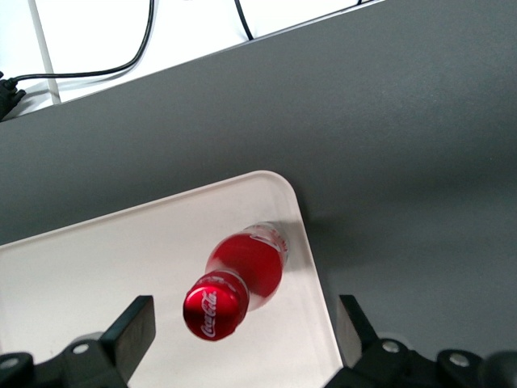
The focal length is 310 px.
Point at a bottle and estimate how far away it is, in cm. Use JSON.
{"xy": [207, 313], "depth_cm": 13.6}
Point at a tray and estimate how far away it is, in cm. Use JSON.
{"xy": [69, 279], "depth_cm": 33.5}
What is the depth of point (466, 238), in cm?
29.5
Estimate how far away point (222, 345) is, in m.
0.318
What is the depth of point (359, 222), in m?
0.305
